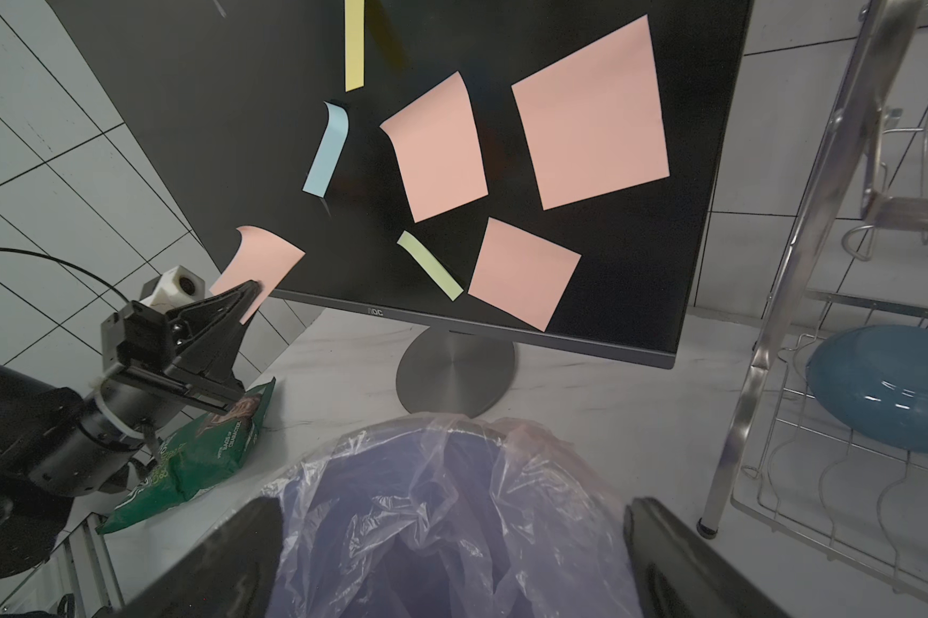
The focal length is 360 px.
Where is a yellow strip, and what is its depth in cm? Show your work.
Location: (407, 240)
Endpoints: (402, 235), (458, 295)
Size in the image = √((458 − 402)² + (295 − 235)²) = 82 px
Physical size ≈ 7.7 cm
Distance from the camera = focal length × physical size / size in the image = 360 × 7.7 / 82 = 33.8 cm
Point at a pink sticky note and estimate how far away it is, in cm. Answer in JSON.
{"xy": [588, 105], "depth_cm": 21.5}
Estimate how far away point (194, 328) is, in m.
0.291
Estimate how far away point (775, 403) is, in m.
0.406
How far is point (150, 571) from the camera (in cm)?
51.5
